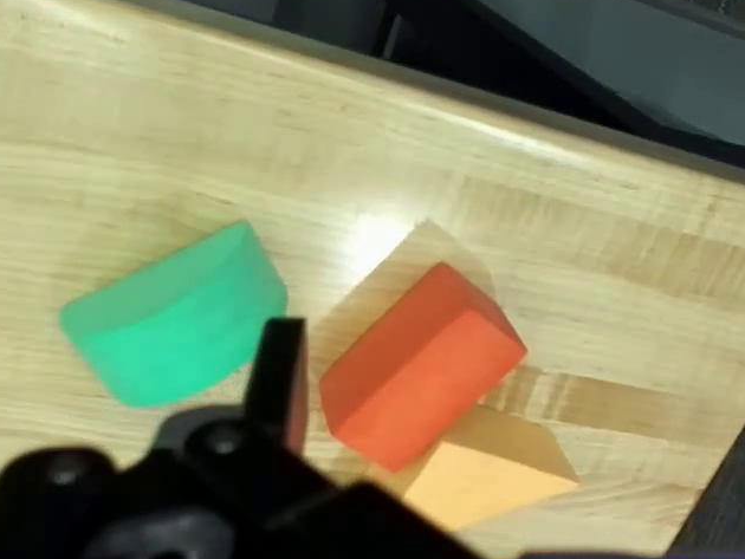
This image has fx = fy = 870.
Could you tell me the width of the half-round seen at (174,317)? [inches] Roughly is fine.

Looks like 2in.

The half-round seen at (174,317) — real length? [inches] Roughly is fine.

About 3in.

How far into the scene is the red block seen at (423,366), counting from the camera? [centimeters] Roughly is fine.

Approximately 33cm.

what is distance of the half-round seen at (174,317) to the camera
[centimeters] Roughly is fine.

Around 30cm.

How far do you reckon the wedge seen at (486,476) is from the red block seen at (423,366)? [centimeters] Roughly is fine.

It's about 6cm.

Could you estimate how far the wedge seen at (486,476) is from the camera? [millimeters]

About 361mm.

